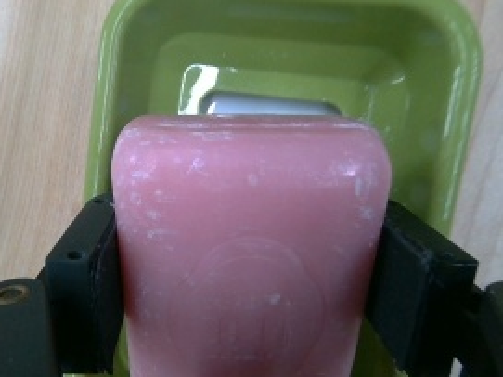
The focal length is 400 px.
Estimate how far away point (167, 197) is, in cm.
7.2
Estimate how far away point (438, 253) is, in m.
0.070
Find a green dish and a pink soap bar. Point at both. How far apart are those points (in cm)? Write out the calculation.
Green dish: pixel (372, 52), depth ≈ 10.6 cm
Pink soap bar: pixel (251, 192), depth ≈ 7.1 cm
Gap in the image plane ≈ 5.3 cm
Depth gap = 10.6 - 7.1 = 3.5 cm
Total distance = √(gap in the image plane² + depth gap²) = √(5.3² + 3.5²) = 6.4 cm
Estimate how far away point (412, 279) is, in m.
0.072
